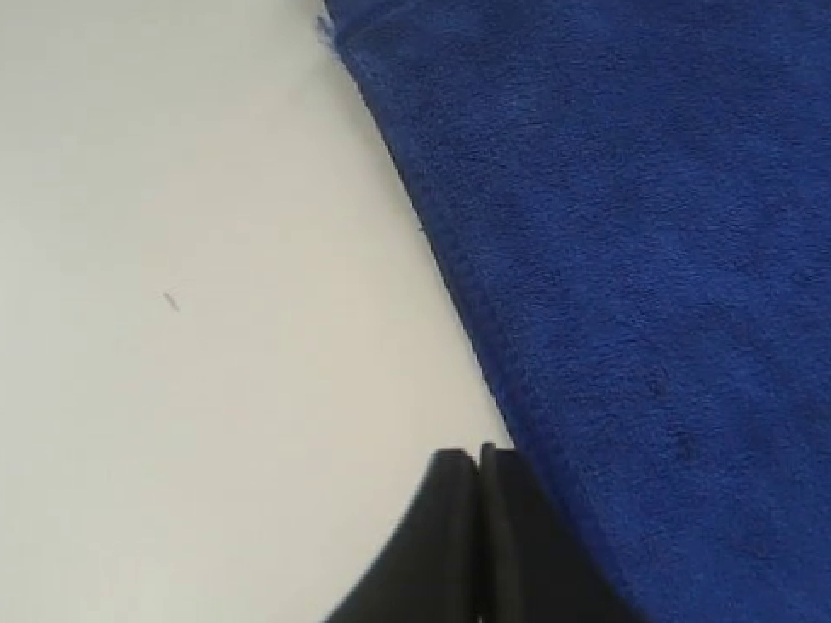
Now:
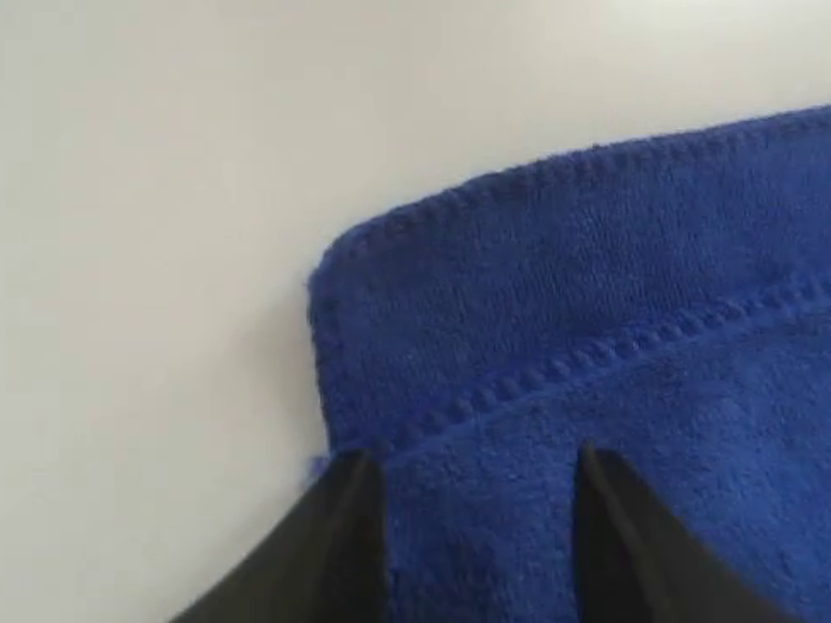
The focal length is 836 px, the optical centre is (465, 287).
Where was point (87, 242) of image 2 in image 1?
out of view
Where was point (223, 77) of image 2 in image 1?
out of view
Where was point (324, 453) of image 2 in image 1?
[334, 46]
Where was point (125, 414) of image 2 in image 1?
[233, 43]
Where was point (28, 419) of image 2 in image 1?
[191, 51]
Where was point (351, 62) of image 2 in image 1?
out of view
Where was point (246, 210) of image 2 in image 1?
out of view
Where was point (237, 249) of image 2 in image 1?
out of view
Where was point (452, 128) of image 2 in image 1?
out of view
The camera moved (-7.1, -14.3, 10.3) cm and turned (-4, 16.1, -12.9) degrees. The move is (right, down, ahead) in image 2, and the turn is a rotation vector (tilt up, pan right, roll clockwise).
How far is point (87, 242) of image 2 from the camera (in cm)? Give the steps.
In image 1: out of view, so can't triangulate
Depth ≈ 14.1 cm
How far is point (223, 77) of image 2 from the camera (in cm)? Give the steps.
In image 1: out of view, so can't triangulate
Depth ≈ 15.3 cm
